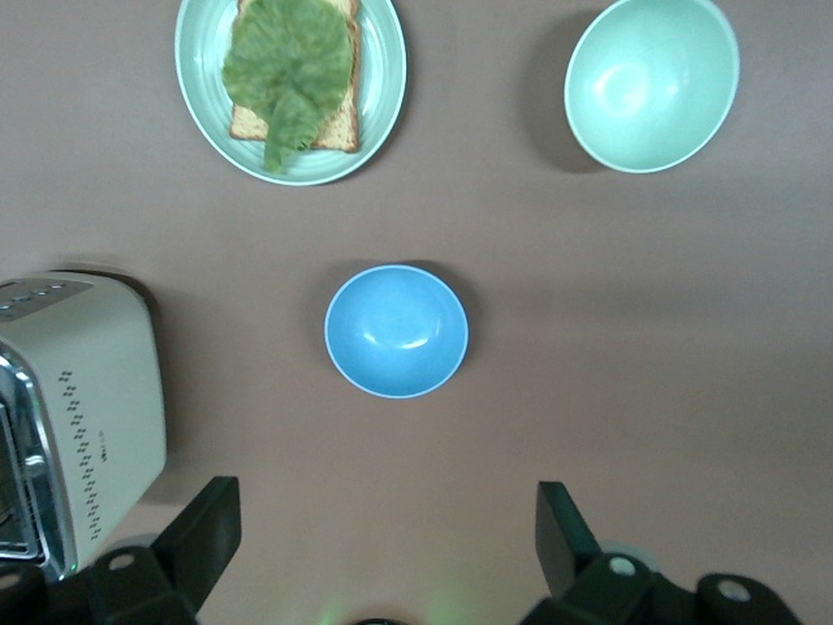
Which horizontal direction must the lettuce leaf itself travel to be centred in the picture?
Right
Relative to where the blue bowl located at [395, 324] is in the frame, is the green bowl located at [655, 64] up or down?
Up
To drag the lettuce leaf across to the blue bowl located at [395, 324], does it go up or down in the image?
Down
